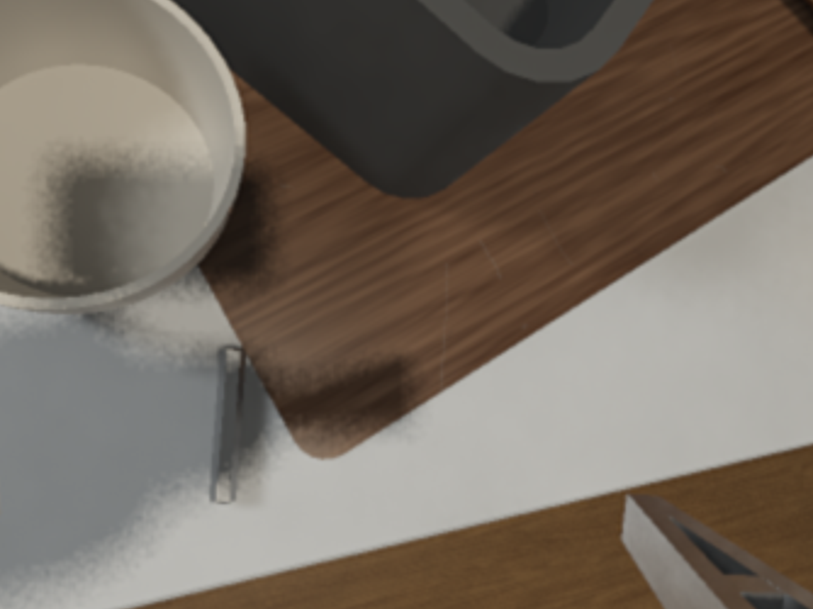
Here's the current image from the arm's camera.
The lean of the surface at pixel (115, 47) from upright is 12 degrees.
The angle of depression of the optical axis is 71 degrees.
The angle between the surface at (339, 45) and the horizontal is 90 degrees.
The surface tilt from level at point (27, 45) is 79 degrees.
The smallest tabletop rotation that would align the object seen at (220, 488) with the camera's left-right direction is 88 degrees.
